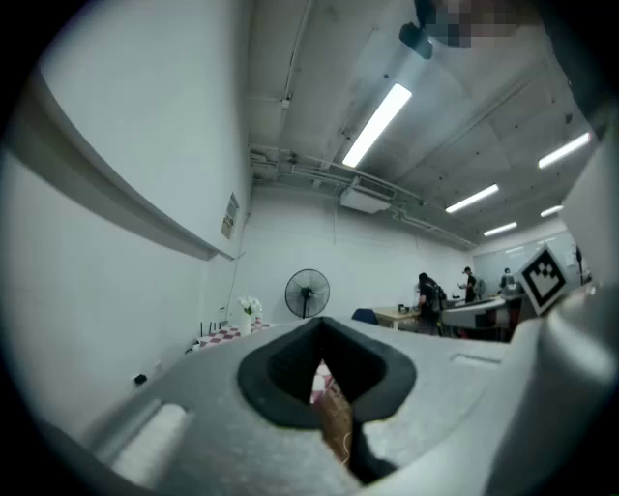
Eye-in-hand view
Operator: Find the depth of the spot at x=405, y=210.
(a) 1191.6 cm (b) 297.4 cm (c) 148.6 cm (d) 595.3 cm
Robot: b
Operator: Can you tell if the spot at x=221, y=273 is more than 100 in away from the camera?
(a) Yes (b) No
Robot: b
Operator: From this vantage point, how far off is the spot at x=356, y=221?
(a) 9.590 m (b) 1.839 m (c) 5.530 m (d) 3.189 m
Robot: d
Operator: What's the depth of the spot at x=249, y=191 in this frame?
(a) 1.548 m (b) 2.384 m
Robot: b
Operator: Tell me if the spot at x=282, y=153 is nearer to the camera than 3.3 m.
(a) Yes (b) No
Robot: a
